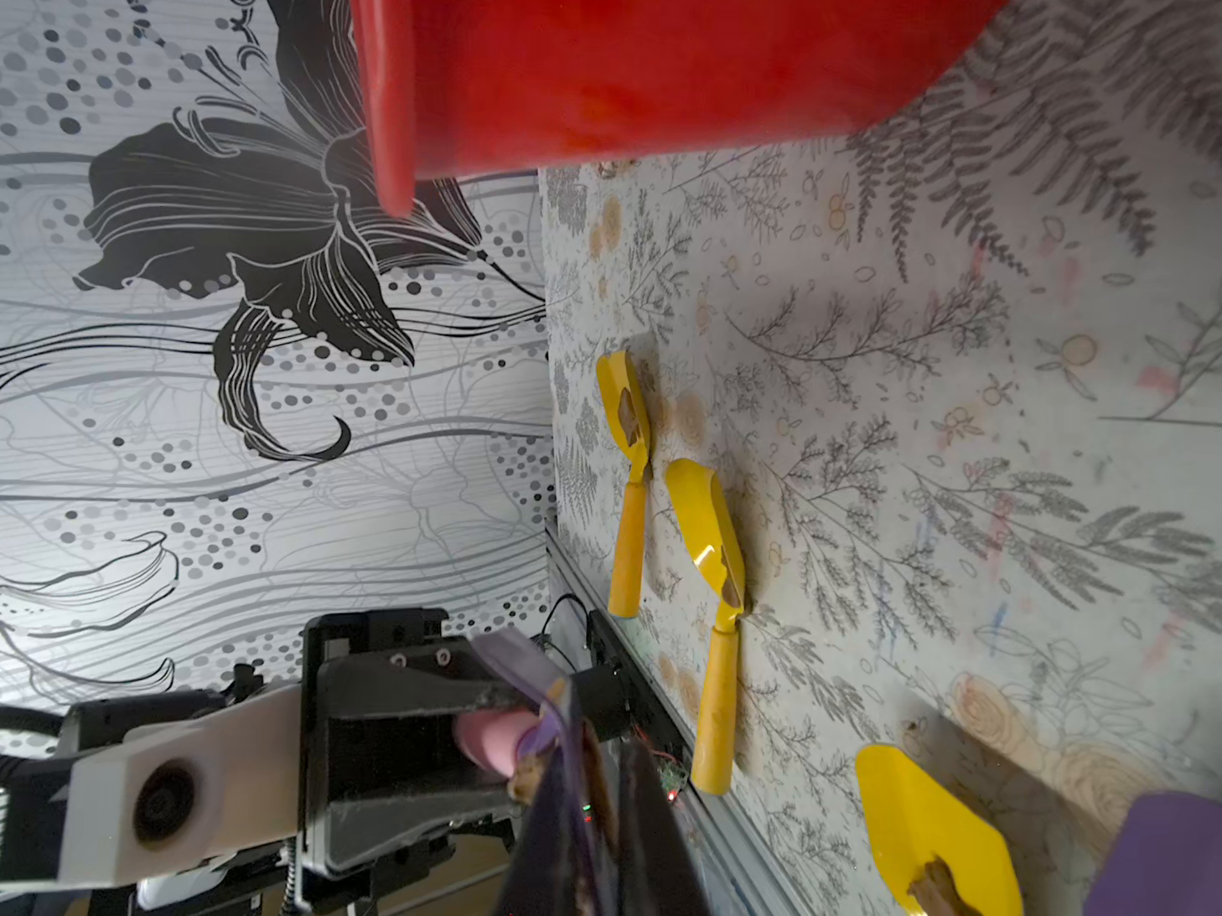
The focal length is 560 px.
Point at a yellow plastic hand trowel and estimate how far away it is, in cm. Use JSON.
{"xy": [615, 375], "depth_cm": 45.5}
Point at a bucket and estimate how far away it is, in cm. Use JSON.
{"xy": [565, 57], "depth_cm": 12.9}
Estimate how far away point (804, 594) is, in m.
0.290
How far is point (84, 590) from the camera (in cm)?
64.0
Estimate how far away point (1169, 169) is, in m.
0.138
